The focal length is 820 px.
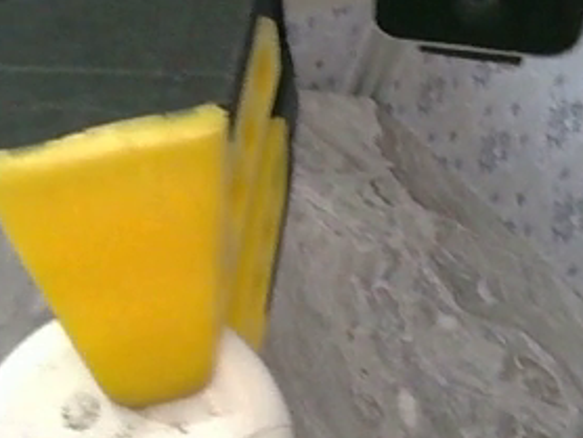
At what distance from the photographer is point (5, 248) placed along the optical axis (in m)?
0.487

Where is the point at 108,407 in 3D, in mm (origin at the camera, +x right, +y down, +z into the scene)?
(-25, 26, 112)

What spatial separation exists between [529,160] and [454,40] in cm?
64.6

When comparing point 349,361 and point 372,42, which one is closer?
point 349,361

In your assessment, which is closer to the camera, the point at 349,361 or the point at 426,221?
the point at 349,361

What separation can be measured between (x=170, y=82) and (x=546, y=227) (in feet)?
2.297

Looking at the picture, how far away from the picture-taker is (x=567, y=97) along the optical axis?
75.1cm

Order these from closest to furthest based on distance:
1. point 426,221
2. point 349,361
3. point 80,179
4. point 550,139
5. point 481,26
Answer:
point 80,179, point 481,26, point 349,361, point 426,221, point 550,139

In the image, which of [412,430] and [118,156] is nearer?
[118,156]

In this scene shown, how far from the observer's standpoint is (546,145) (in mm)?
768

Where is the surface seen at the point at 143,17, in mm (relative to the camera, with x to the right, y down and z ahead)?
(-21, -29, 117)

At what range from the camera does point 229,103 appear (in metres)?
0.108

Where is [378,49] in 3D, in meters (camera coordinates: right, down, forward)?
(0.099, -0.193, 0.943)

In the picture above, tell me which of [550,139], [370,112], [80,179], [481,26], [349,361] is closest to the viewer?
[80,179]

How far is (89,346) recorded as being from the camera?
0.352 feet

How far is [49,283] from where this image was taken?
106 millimetres

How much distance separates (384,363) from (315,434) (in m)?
0.093

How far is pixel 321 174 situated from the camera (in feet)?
2.358

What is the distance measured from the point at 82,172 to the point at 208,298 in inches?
0.90

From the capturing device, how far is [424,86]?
91.1 centimetres

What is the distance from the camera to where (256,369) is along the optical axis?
0.384 feet

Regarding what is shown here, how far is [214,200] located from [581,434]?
487 mm

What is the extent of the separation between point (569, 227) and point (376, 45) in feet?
1.070
